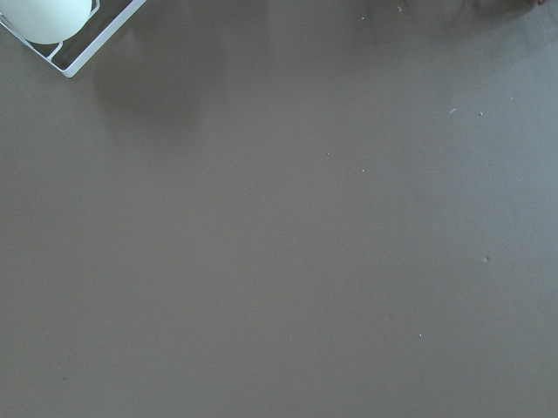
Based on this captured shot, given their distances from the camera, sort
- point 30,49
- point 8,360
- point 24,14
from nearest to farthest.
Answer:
point 24,14 < point 8,360 < point 30,49

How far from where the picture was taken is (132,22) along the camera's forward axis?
450mm

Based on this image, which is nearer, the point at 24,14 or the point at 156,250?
the point at 24,14

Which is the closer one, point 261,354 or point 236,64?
point 261,354

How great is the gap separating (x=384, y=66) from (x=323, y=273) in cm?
24.1

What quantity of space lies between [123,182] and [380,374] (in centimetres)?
32.4

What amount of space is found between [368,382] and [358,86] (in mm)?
312

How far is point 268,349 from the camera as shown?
399 millimetres

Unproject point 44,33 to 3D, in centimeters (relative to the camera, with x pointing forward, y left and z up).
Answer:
(34.3, 20.0, 15.1)

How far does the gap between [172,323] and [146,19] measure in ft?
1.089

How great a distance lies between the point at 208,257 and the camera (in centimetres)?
41.2

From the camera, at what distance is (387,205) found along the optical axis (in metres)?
0.430

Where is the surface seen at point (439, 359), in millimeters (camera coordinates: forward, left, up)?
(406, -161, -149)

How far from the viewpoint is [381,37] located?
0.463 metres

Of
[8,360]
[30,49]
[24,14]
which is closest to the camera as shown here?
[24,14]

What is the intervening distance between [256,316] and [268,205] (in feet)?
0.373

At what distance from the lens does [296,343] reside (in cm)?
40.2

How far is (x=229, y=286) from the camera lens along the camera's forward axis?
16.05 inches

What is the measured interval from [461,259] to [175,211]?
30.2cm

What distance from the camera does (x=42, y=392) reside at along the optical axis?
0.382 metres

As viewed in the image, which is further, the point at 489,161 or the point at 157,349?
the point at 489,161

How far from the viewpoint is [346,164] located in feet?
1.429

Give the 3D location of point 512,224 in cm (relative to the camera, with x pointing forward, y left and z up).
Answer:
(43.4, -24.9, -1.4)
